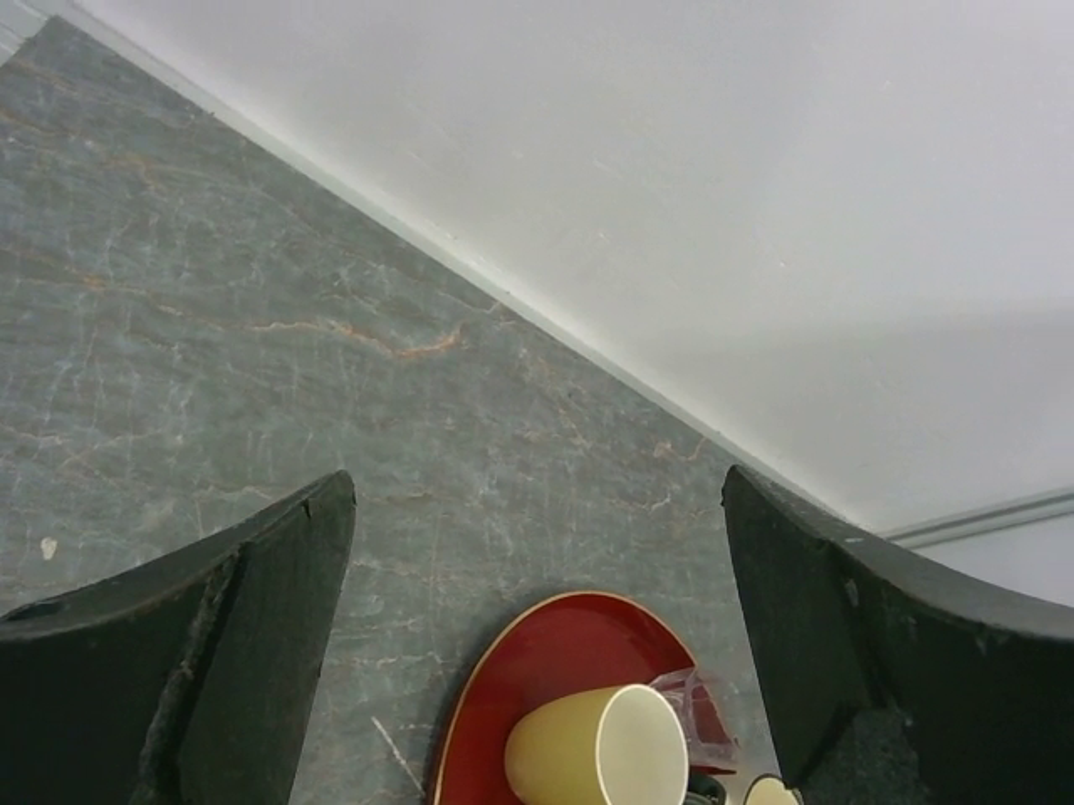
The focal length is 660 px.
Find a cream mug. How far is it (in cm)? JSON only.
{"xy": [609, 745], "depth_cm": 39.6}
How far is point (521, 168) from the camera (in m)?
0.54
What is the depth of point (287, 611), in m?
0.11
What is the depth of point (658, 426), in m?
0.72
